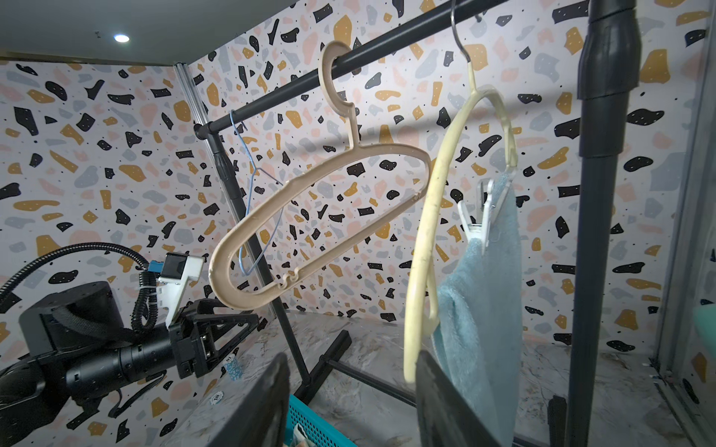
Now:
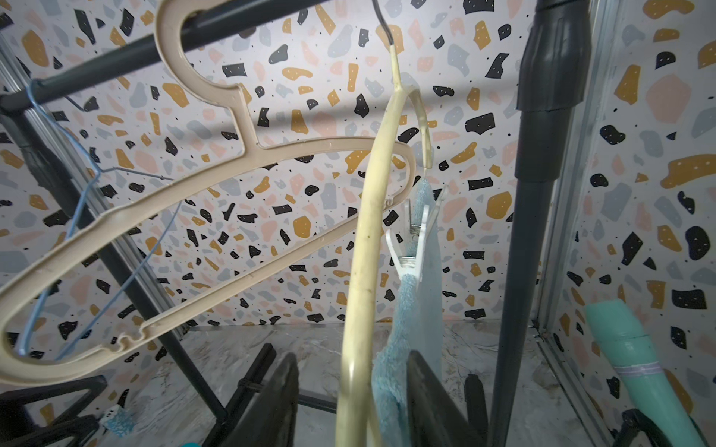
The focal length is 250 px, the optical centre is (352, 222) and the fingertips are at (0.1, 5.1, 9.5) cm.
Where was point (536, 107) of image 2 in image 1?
[592, 94]
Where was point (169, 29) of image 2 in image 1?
[326, 65]
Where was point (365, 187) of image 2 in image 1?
[438, 156]
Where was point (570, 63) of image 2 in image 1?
[620, 57]
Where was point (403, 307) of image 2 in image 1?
[467, 256]
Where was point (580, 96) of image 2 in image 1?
[632, 83]
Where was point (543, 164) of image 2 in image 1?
[605, 142]
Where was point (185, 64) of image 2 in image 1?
[332, 87]
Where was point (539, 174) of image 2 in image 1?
[601, 150]
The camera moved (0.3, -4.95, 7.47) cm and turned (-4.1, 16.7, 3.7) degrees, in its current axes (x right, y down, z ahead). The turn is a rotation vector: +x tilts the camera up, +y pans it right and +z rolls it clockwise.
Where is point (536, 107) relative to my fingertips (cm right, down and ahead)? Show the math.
Same point in image 1: (592, 94)
Lens distortion: small
Corrected for the turn = (592, 94) rotated by (4.1, -16.7, -3.7) degrees = (479, 87)
Parallax in x = 479 - 536 = -57 px
Pixels from centre = 479 - 352 = 127 px
Depth = (focal length · move right - pixels from centre · move ahead) / parallax = (250 · 0.3 - 127 · 7.47) / (-57) = (75 - 948.69) / (-57) = -873.69 / (-57) = 15.3 cm
Right of the camera ≈ 11.3 cm
Down from the camera ≈ -6.6 cm
From the fingertips = (right, down, depth) - fingertips = (11.3, -6.6, 15.3) - (0.1, 5.1, 9.5) = (11.2, -11.7, 5.8) cm
Between the fingers? no
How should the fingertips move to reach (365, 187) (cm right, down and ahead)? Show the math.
Same point in image 1: (438, 156)
Lens distortion: small, but non-square pixels can throw off triangulation
Estimated depth ≈ 10.6 cm
Right of the camera = (x - centre x) · depth / focal length = (365 - 352) · 10.6 / 250 = 0.6 cm
Down from the camera = (y - centre y) · depth / focal length = (187 - 222) · 10.6 / 250 = -1.5 cm
From the fingertips = (right, down, depth) - fingertips = (0.6, -1.5, 10.6) - (0.1, 5.1, 9.5) = (0.5, -6.6, 1.1) cm
Between the fingers? no
